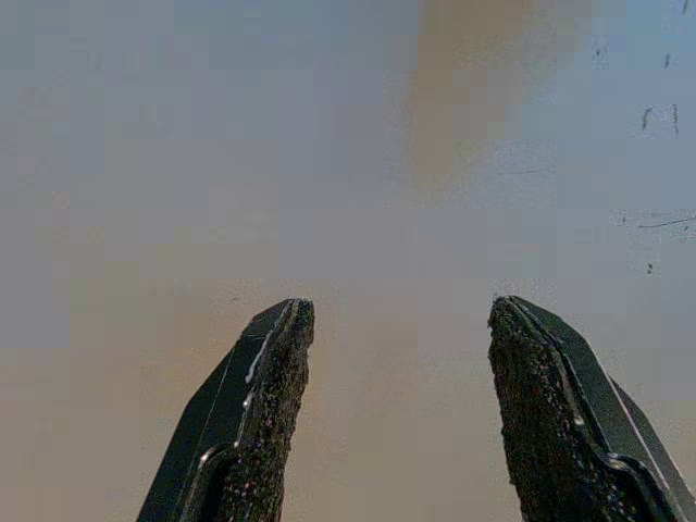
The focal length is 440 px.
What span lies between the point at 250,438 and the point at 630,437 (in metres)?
0.058

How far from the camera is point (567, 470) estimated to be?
7.0 cm

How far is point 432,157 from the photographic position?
0.507ft

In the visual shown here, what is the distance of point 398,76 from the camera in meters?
0.147

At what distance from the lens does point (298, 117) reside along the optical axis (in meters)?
0.151

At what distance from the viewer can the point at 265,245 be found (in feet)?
0.527

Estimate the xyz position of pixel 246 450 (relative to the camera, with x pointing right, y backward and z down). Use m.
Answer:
(-0.017, -0.070, 0.030)

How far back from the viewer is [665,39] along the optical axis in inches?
5.74

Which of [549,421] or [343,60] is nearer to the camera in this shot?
[549,421]

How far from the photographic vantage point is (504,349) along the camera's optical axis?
10.1 cm

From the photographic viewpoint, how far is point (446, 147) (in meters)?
0.154

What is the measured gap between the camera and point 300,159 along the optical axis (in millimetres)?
155

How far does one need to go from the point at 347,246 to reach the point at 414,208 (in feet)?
0.090

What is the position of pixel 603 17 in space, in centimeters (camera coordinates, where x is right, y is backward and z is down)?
(8.2, -14.4, -7.9)

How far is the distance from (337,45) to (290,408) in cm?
11.4

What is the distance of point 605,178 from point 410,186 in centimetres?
7.0

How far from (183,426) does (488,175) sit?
127 mm

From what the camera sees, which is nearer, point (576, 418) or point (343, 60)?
point (576, 418)

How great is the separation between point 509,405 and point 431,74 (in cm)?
10.6

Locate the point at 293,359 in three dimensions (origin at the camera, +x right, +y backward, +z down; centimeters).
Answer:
(-1.3, -9.9, 2.2)
